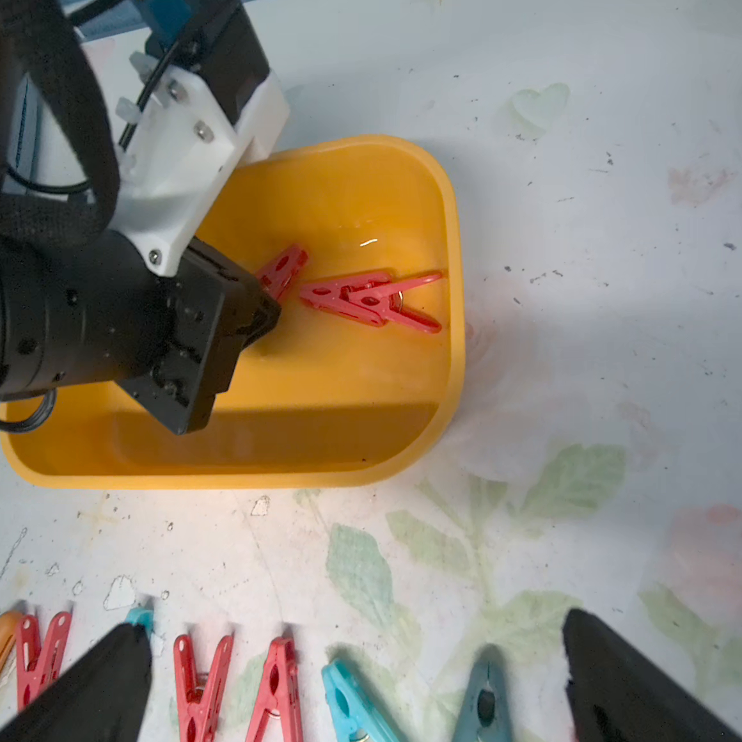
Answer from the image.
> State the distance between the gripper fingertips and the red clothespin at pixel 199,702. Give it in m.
about 0.177 metres
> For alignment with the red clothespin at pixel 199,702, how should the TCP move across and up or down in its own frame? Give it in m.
left 0.076 metres, down 0.145 metres
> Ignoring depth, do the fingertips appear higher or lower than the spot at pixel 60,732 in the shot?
higher
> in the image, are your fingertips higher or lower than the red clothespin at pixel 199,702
higher
